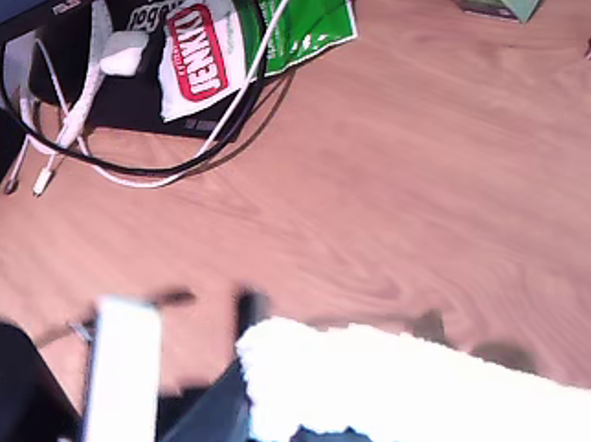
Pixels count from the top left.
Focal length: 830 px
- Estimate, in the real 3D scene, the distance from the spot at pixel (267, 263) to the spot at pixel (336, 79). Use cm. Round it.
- 14 centimetres.
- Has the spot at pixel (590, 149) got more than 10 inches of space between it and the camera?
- Yes.
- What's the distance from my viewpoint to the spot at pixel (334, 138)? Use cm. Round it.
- 58 centimetres.
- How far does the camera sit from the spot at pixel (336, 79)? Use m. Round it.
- 0.61 metres.
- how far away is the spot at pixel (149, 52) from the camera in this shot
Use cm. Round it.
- 74 centimetres.
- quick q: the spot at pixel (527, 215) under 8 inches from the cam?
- No.
